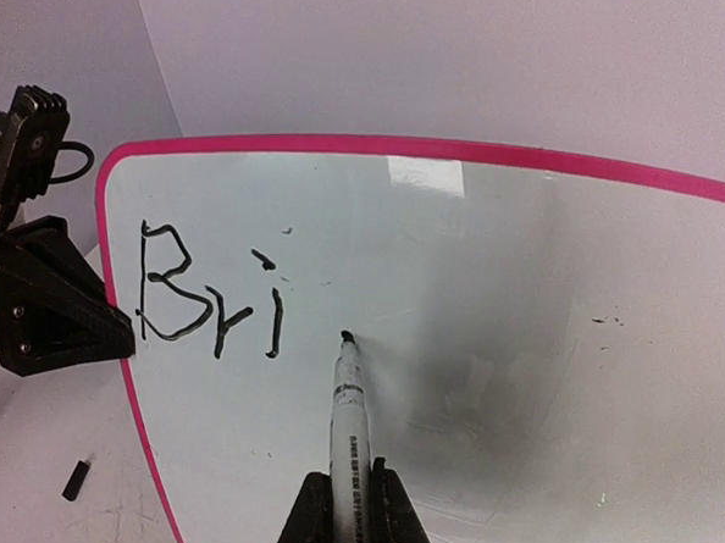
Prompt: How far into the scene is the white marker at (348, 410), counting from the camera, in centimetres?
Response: roughly 10.2 cm

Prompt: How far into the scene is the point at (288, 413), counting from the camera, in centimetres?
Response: roughly 15.5 cm

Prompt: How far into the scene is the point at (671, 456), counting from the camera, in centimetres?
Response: roughly 11.2 cm

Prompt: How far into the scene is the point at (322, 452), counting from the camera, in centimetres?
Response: roughly 15.5 cm

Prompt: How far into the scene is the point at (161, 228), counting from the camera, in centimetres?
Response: roughly 15.0 cm

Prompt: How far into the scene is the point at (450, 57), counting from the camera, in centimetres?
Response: roughly 45.0 cm

